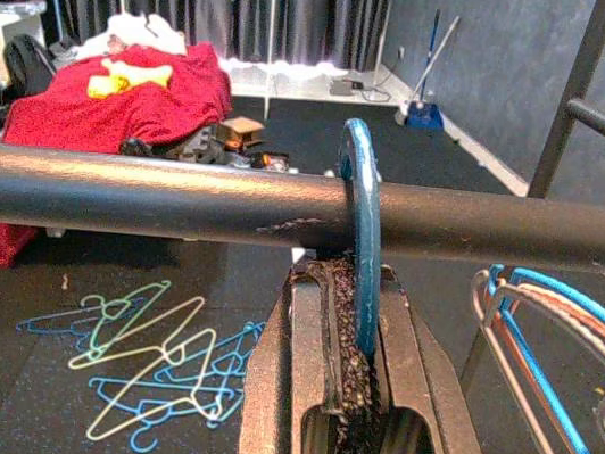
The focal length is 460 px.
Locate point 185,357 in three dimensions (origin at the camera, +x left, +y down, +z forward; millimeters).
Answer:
(274, 306, 1099)

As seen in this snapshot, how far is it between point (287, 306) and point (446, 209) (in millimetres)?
54

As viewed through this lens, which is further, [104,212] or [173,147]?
[173,147]

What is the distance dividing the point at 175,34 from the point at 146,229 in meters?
1.731

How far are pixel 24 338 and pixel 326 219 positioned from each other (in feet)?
4.023

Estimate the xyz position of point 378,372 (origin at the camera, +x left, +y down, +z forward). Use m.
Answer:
(-0.012, 0.023, 0.075)

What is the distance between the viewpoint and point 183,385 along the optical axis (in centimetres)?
103.8

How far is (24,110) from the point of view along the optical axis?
117.3 cm

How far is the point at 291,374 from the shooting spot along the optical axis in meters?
0.071

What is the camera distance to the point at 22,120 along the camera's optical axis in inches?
45.80

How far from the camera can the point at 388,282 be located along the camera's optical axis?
9.7cm

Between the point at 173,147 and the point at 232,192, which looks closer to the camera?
the point at 232,192

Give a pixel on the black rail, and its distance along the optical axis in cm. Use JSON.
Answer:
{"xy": [130, 196], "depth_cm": 10.4}

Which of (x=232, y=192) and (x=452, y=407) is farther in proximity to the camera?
(x=232, y=192)

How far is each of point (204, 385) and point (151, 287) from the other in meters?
0.366

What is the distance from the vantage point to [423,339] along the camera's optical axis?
0.077 metres

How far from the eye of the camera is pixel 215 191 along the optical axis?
0.348 feet

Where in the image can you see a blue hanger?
(359,234)

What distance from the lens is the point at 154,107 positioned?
1.204 meters
